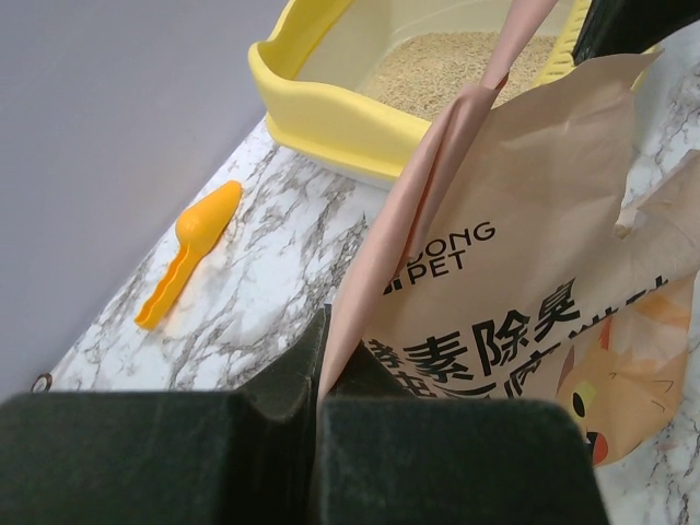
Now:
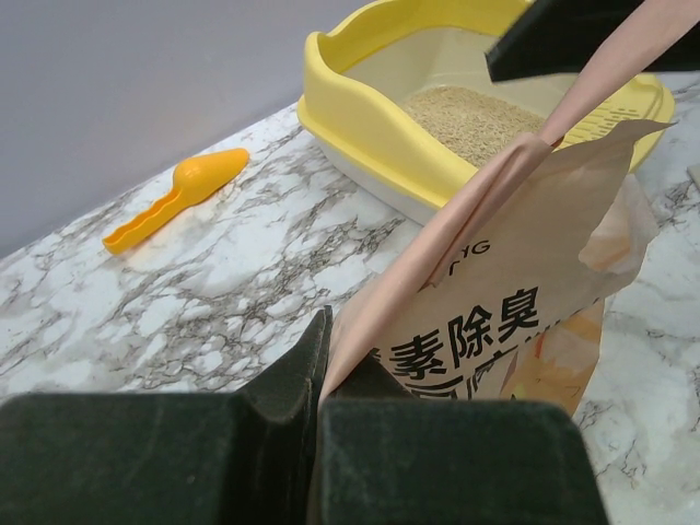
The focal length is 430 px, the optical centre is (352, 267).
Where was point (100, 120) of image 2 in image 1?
[91, 206]
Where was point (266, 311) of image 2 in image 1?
hidden
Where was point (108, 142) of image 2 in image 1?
[107, 223]
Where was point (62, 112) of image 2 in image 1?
[54, 212]
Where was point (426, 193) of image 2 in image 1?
hidden
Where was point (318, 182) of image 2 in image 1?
[315, 190]
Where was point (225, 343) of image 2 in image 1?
hidden
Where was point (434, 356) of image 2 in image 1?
moved
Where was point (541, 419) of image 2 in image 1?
on the gripper
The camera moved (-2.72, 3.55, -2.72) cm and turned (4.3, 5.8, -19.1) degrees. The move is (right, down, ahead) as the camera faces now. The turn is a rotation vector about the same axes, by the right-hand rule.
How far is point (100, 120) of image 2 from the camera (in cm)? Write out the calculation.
In image 1: (91, 206)
Lens distortion: small
With the camera's turn undone = (91, 206) rotated by (-4.3, -5.8, 19.1) degrees = (65, 142)
Disparity in x = 65 - 100 = -35 px
Pixels from centre = 65 - 352 = -287 px
Depth = (focal length * move right - pixels from centre * move ahead) / disparity = (430 * (-2.72) - (-287) * (-2.72)) / (-35) = (-1169.6 - 780.64) / (-35) = -1950.24 / (-35) = 55.7 cm
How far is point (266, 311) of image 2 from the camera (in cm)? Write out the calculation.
In image 1: hidden, so can't triangulate
Depth by eye ~ 44.9 cm
